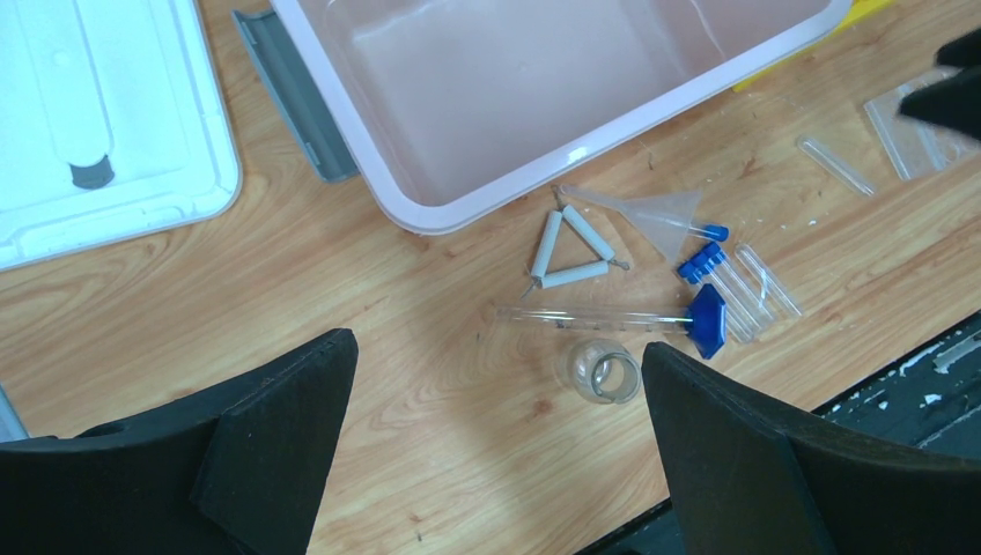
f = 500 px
Prompt: How much left-right adjustment before the fingers are lined up with the funnel at (658,214)? Answer in mm.
Response: 120 millimetres to the right

Prompt: Fingertips: closer than 210 millimetres to the white lid at (110,97)? (Y/N)
Response: N

Prompt: how far forward along the gripper's pointing direction is the funnel at (658,214) relative to the finger tips
Answer in mm.
Response: roughly 210 millimetres

